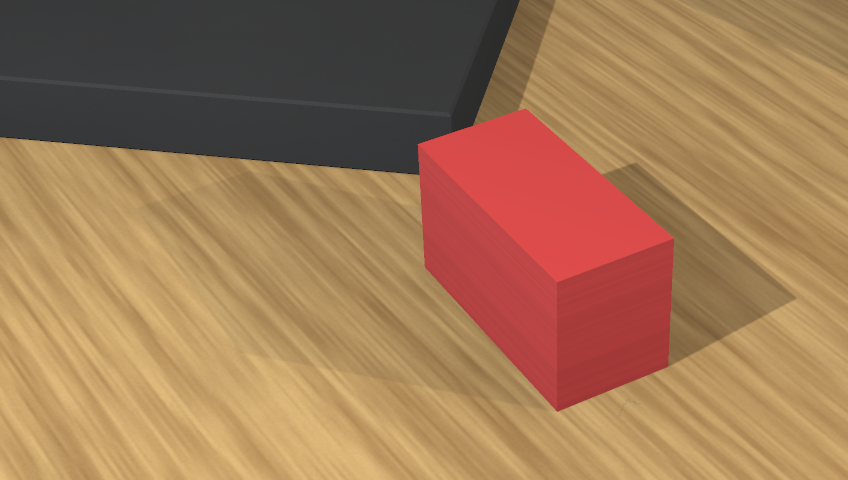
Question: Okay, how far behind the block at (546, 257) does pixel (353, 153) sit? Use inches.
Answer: 3.7

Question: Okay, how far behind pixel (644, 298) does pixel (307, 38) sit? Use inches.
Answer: 4.2

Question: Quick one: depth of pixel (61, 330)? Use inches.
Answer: 17.0

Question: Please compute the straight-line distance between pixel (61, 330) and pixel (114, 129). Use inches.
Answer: 3.1

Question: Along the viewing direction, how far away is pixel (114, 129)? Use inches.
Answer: 19.3

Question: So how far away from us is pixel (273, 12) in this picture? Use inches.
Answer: 20.1

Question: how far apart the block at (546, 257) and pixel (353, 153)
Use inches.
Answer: 4.2

